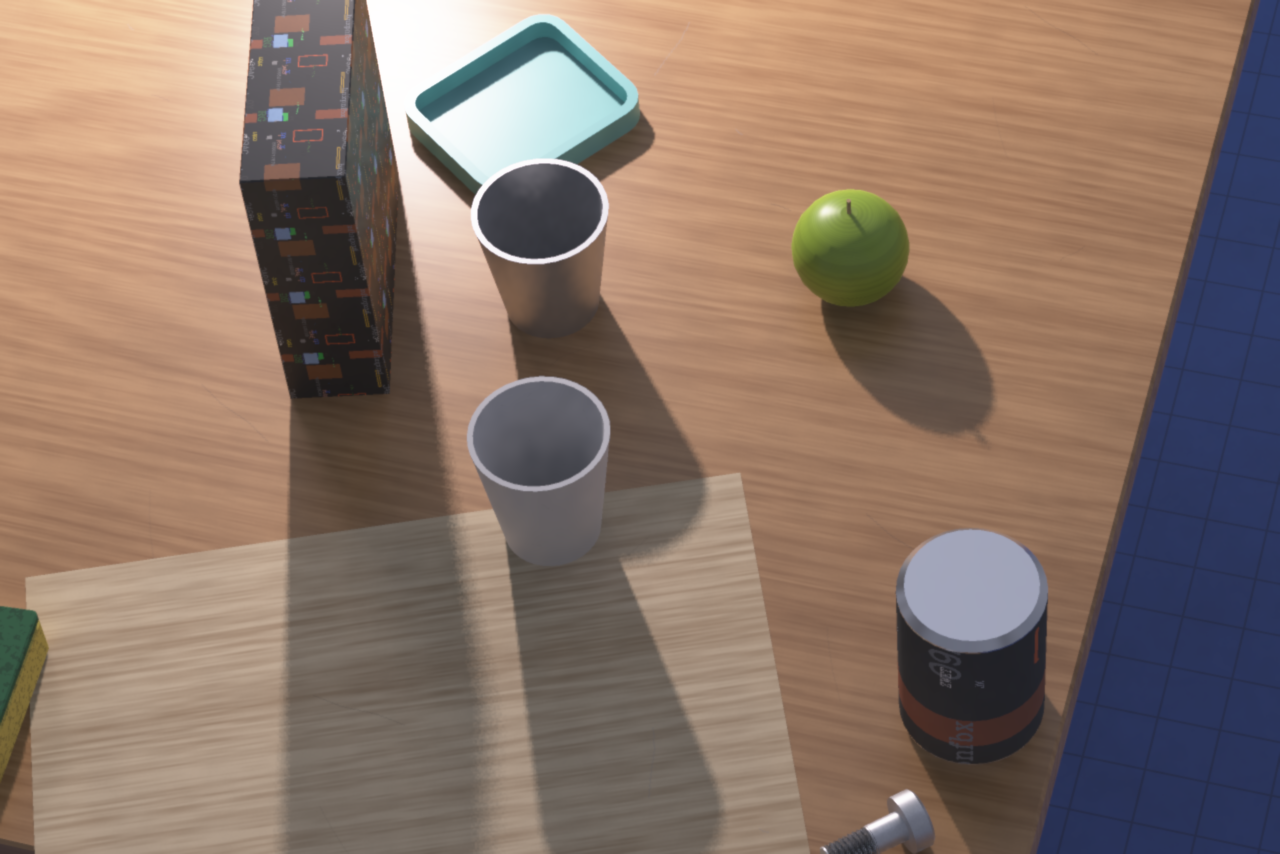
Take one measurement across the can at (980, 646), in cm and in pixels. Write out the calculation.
Actual size: about 7.2 cm
Endpoints: (897, 646), (1045, 646)
Size in the image = 1045 - 897 = 148 px
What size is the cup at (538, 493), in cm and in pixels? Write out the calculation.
Actual size: about 10.0 cm
Endpoints: (538, 377), (538, 564)
Size in the image = 564 - 377 = 187 px
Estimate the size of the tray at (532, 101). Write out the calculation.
Actual size: about 11.7 cm
Endpoints: (439, 159), (604, 58)
Size in the image = sqrt((604 - 439)^2 + (159 - 58)^2) = 193 px
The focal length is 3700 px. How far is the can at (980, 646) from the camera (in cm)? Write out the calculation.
Depth = focal length * actual size / size in the image = 3700 * 7.2 / 148 = 180.0 cm
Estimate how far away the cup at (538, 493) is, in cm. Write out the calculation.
Depth = focal length * actual size / size in the image = 3700 * 10.0 / 187 = 197.9 cm
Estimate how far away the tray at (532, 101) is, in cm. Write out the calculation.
Depth = focal length * actual size / size in the image = 3700 * 11.7 / 193 = 224.3 cm
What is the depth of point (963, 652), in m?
1.783
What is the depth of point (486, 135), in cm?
214.5
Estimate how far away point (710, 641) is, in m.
1.924
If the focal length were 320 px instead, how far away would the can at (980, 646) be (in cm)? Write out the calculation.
Depth = focal length * actual size / size in the image = 320 * 7.2 / 148 = 15.6 cm
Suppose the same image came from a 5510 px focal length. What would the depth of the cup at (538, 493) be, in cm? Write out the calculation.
Depth = focal length * actual size / size in the image = 5510 * 10.0 / 187 = 294.7 cm
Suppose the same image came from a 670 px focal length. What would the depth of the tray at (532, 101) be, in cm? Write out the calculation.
Depth = focal length * actual size / size in the image = 670 * 11.7 / 193 = 40.6 cm
